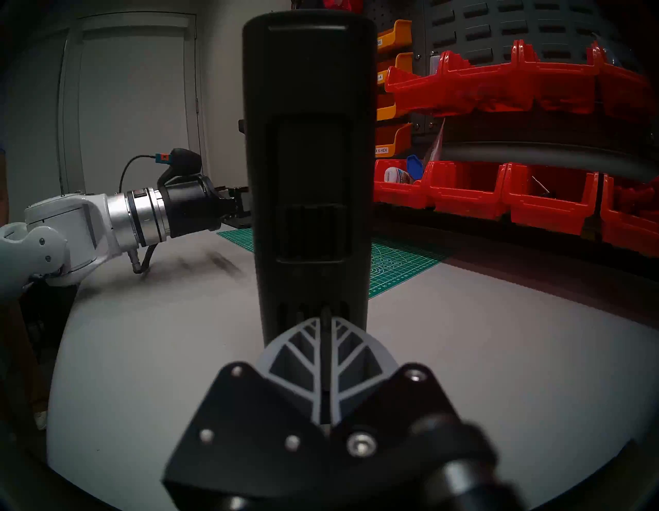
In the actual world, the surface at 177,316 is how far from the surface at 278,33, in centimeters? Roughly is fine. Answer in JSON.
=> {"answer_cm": 26}
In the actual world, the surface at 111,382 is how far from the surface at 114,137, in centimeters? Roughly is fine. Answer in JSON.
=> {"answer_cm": 223}
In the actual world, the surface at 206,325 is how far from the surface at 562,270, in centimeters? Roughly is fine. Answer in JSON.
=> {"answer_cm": 51}
